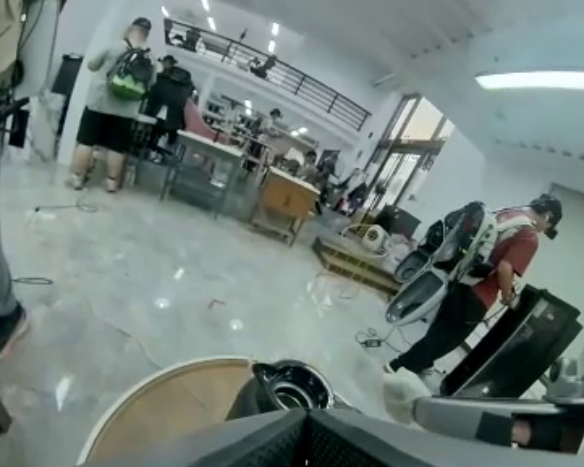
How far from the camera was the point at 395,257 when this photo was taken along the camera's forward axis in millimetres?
3545

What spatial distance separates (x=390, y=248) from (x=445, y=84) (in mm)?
2446

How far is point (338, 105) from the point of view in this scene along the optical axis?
486.7 cm

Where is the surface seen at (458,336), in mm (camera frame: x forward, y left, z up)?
(1203, -1016, -586)

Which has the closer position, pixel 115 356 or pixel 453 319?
pixel 115 356

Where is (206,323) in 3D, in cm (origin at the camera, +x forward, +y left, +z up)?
(116.0, 44.7, -45.0)

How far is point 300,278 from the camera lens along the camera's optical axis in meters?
2.227

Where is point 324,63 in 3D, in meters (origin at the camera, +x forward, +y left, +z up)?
(4.552, -0.588, 3.381)

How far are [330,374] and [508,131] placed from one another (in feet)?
12.743

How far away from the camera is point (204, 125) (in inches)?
116.83

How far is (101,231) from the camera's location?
58.69 inches

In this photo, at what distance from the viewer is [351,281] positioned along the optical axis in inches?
110.58

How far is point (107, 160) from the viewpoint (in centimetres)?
212.2

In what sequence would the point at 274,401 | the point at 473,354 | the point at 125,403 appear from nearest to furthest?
the point at 274,401
the point at 125,403
the point at 473,354

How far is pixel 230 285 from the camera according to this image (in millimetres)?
1607

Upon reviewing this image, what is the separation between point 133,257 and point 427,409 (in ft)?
5.500

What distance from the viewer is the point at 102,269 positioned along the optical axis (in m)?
1.173

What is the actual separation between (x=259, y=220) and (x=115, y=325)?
2.191 m

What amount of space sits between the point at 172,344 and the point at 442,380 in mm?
1943

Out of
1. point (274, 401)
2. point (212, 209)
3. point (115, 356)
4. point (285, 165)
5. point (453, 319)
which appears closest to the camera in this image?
point (274, 401)

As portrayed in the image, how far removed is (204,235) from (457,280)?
6.566 ft

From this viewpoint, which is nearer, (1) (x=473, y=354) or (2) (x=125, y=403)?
(2) (x=125, y=403)
